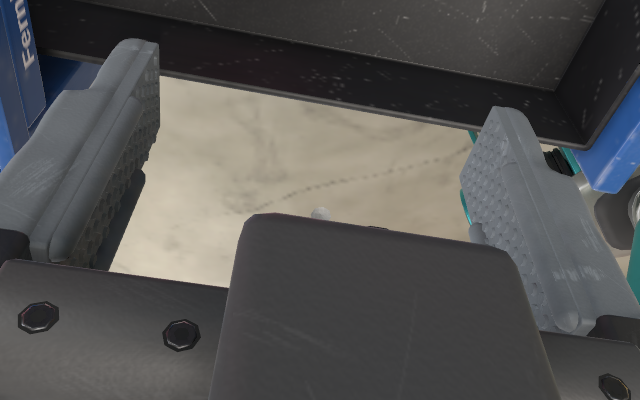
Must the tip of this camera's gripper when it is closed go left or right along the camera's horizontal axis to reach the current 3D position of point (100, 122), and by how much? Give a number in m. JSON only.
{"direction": "left", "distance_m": 0.048}

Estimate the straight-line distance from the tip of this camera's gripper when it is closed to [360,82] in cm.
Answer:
14.7

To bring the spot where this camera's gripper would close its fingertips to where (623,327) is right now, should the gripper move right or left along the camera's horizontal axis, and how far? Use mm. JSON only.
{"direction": "right", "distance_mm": 54}

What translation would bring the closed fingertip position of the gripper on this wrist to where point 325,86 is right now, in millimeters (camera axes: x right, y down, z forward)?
(2, -37, 129)

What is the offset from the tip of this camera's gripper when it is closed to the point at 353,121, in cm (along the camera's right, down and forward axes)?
(8.6, -17.9, 120.8)

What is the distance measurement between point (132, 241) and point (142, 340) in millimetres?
1730

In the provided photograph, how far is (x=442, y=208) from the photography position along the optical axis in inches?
61.55

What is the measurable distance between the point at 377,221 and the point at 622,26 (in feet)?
4.392

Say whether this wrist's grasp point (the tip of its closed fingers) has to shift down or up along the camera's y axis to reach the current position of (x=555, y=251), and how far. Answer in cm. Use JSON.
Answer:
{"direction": "down", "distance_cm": 3.6}

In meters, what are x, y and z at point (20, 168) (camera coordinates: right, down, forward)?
(-0.055, -0.006, 0.097)

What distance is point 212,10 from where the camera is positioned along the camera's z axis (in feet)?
0.999

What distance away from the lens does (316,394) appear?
4.2cm

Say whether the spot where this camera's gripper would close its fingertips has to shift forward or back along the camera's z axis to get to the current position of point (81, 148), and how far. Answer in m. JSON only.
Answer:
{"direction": "back", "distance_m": 0.051}

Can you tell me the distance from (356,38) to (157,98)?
0.192 metres

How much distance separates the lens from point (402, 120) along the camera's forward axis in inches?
53.49

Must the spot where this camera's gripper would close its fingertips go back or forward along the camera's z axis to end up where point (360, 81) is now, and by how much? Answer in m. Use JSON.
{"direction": "forward", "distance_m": 0.140}

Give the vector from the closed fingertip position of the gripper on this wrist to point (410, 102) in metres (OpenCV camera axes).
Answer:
(0.049, -0.029, 0.134)

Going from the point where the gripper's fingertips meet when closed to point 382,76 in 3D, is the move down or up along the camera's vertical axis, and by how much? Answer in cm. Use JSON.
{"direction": "up", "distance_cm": 4.7}

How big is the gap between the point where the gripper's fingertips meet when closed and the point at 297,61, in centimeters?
15.4

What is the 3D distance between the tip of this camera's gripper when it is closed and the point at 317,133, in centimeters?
124.5
